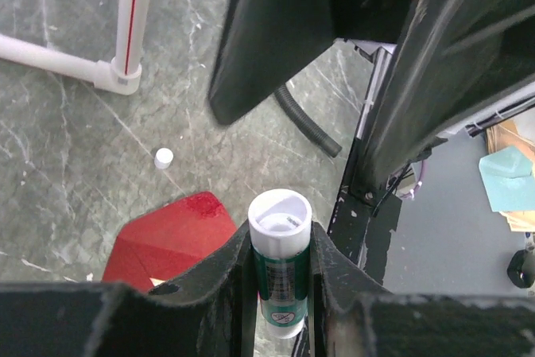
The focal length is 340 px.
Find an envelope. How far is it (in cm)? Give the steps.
Pixel: (505, 166)
Edge pixels: (501, 150), (518, 210)
Apparent span = √((518 - 501)² + (210 - 150)²) = 62 px
Real span ≈ 15.2 cm
Distance = focal length × real span / apparent span = 340 × 15.2 / 62 = 83.4 cm
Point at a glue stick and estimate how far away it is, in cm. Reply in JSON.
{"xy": [279, 211], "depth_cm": 10.8}
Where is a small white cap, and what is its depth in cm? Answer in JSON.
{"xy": [164, 154], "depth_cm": 42.3}
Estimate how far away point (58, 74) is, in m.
0.411
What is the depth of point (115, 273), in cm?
37.0
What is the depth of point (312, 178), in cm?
55.0
